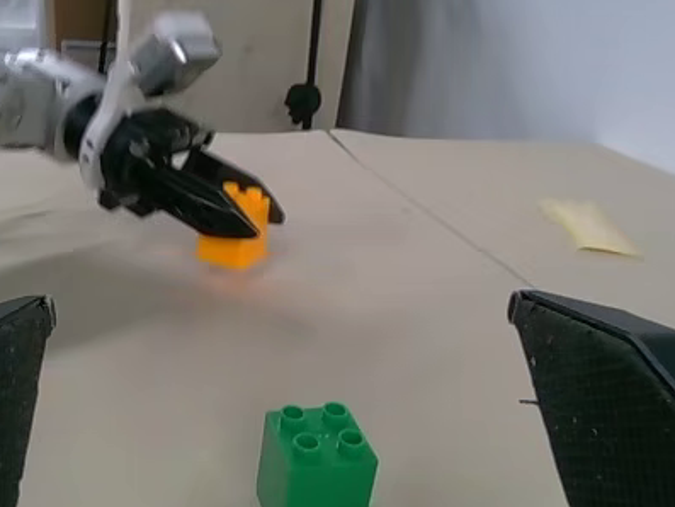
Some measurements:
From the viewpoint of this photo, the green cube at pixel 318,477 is 220 millimetres away.
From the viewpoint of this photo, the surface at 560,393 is 94 millimetres away.
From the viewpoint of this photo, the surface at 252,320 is 368 millimetres away.
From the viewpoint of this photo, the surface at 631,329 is 83 millimetres away.
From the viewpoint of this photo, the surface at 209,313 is 369 millimetres away.
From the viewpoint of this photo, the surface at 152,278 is 395 millimetres away.
